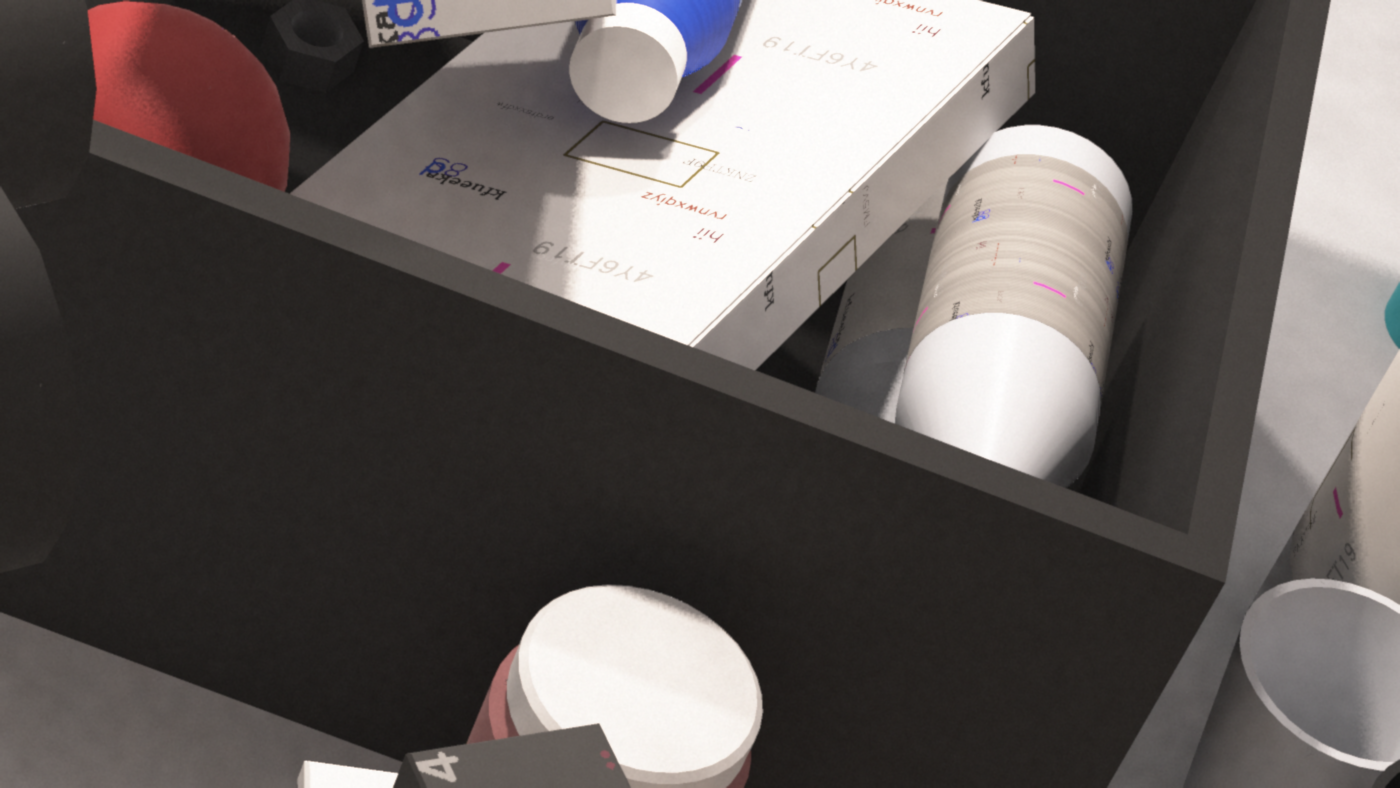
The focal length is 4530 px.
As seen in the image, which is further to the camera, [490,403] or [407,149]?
[407,149]

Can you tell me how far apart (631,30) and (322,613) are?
0.585 feet

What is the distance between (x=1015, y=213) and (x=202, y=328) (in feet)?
0.814

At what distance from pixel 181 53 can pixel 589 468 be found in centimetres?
15.6

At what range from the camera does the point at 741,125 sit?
4.127 ft

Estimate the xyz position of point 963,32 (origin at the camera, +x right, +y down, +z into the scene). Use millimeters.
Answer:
(75, -103, 1292)

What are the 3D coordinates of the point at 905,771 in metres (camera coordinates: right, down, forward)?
(0.054, 0.099, 1.185)

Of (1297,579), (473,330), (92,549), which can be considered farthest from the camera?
(1297,579)

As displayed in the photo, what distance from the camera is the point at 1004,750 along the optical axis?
1.172 metres

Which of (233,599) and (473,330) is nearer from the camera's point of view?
(473,330)

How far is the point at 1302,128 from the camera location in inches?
49.15

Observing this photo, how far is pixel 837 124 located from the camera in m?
1.255

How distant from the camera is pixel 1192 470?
3.782 ft

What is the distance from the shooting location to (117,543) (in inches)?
46.86

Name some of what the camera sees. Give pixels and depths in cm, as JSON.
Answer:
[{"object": "book", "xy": [702, 175], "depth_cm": 123.7}]

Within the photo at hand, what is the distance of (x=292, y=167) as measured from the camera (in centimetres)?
136.5

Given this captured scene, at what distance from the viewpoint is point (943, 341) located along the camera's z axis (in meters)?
1.217

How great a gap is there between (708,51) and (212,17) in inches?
8.30
